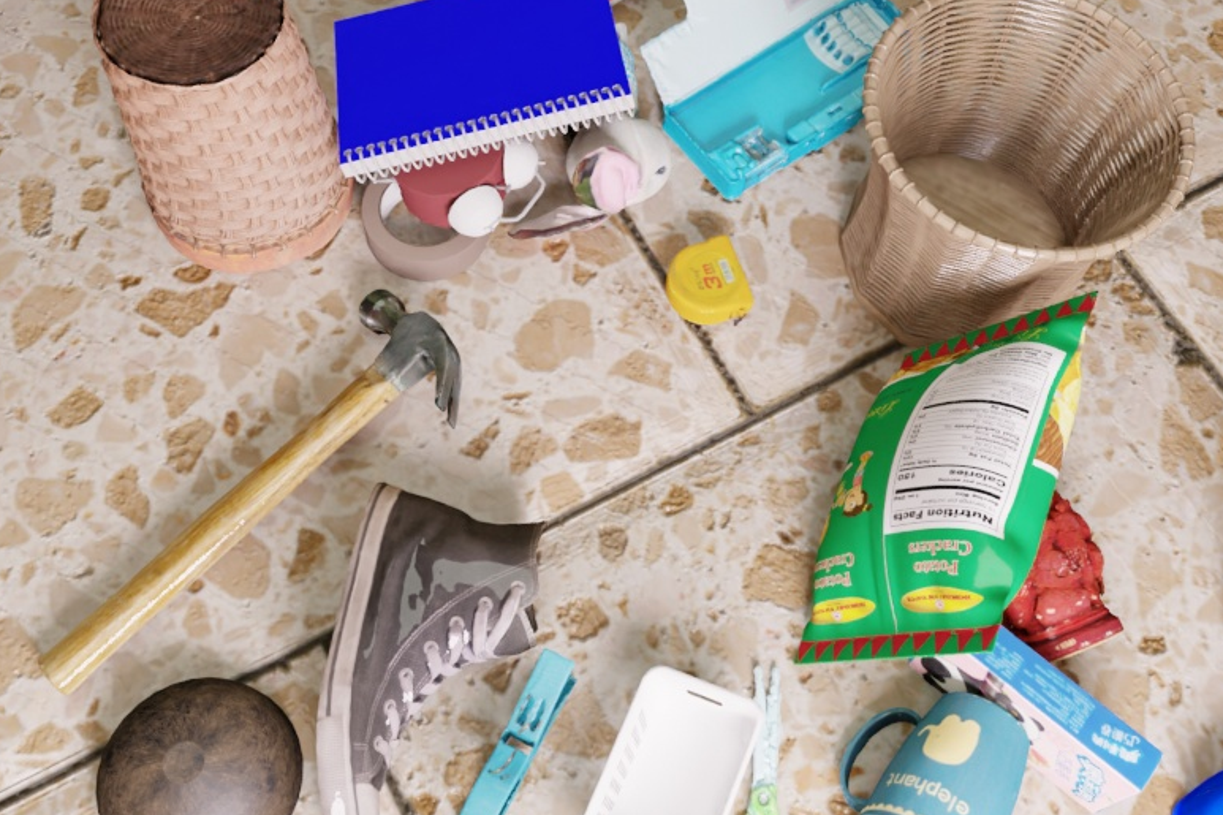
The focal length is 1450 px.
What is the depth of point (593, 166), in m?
1.069
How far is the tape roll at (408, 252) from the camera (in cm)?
108.8
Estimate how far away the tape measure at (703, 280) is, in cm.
108.5
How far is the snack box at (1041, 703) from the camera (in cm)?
93.0
